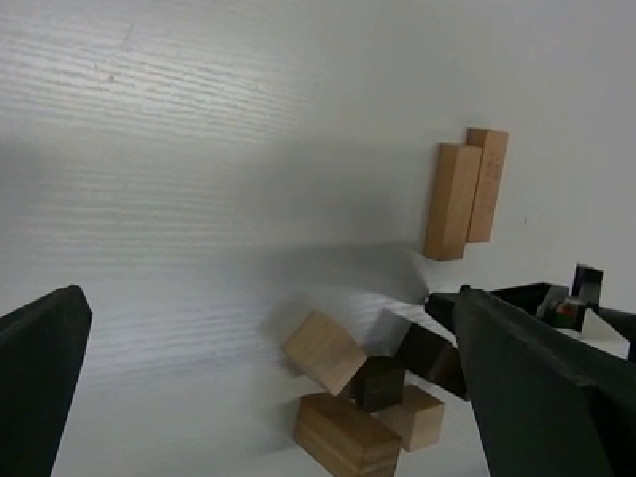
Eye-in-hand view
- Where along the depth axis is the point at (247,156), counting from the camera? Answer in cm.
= 30.9
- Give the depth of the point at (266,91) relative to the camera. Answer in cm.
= 30.6
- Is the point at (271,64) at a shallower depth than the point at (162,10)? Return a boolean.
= False
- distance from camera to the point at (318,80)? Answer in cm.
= 32.4
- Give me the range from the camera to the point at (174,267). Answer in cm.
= 30.0
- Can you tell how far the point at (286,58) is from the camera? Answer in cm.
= 30.8
